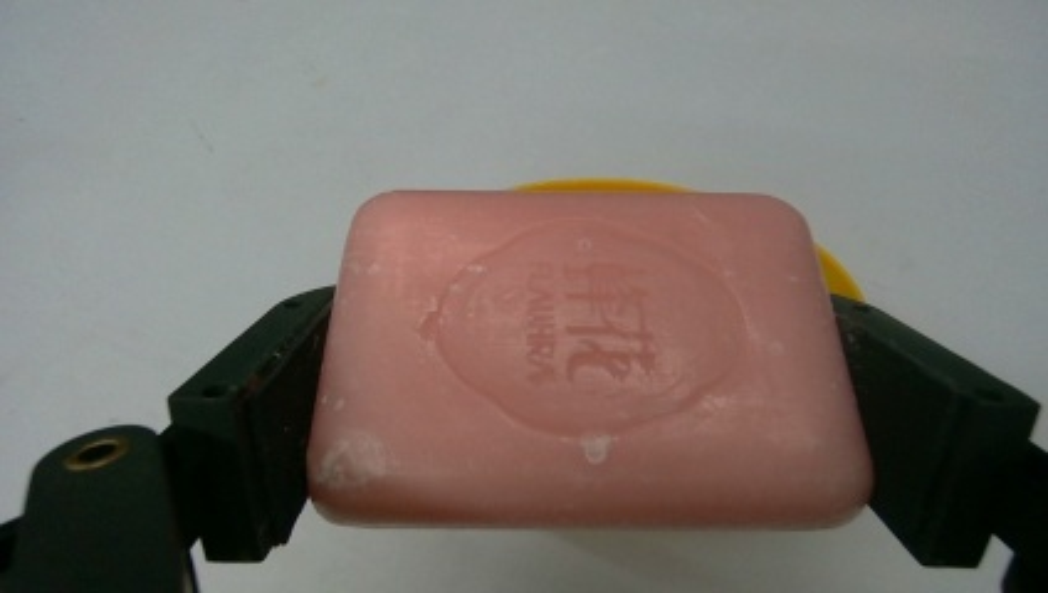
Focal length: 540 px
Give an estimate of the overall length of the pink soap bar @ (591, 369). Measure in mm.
approx. 72 mm
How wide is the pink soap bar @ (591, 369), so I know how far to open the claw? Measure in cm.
approx. 4.9 cm
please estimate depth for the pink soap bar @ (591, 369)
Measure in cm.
approx. 7.2 cm
